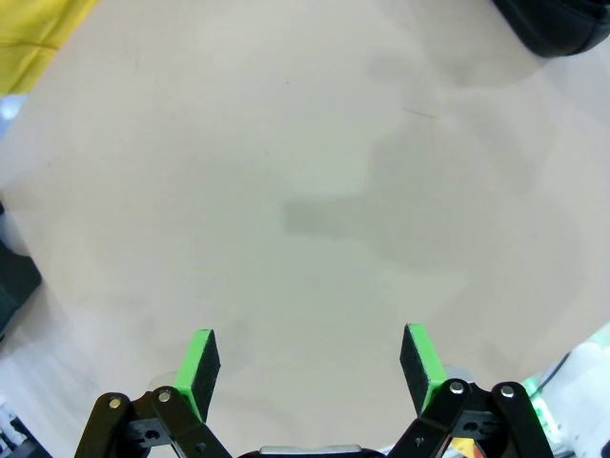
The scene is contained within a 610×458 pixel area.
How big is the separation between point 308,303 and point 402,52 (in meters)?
0.233

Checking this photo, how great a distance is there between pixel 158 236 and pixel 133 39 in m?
0.200

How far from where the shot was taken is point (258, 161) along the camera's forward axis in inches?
11.21

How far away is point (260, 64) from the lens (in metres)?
0.262

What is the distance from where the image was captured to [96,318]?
366 millimetres

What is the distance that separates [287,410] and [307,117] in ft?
0.992

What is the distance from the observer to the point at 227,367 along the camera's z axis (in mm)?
348

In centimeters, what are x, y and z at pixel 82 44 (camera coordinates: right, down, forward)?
(-24.2, -20.9, 27.8)

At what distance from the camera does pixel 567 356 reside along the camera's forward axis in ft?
1.283

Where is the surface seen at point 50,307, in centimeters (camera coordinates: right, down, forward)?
(-35.2, 9.9, 38.0)

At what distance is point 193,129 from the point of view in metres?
0.286

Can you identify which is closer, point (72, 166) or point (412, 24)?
point (412, 24)

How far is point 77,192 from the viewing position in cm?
32.4

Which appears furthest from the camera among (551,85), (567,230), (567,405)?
(567,405)

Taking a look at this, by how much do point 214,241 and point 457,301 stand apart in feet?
0.751

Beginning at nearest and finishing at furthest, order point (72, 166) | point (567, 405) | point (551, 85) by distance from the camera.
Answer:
point (551, 85), point (72, 166), point (567, 405)

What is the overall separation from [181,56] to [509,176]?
30.5 cm

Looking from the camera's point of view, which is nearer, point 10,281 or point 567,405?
point 10,281

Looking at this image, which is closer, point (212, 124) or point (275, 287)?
point (212, 124)

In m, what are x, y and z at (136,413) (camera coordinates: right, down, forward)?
(-0.052, 0.055, 0.089)

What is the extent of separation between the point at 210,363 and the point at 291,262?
7.10 inches

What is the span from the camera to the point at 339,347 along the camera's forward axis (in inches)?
12.56

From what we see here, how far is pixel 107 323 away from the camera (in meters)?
0.364
